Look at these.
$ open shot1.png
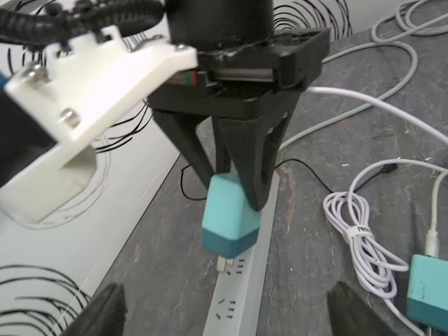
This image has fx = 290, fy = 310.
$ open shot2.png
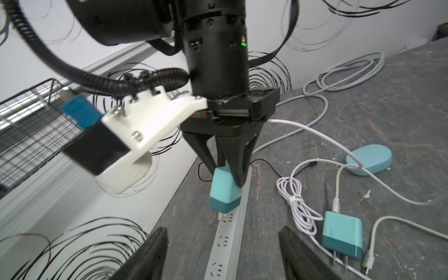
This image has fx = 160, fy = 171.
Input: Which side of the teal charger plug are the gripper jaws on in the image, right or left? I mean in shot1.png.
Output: left
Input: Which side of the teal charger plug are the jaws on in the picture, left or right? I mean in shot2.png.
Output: left
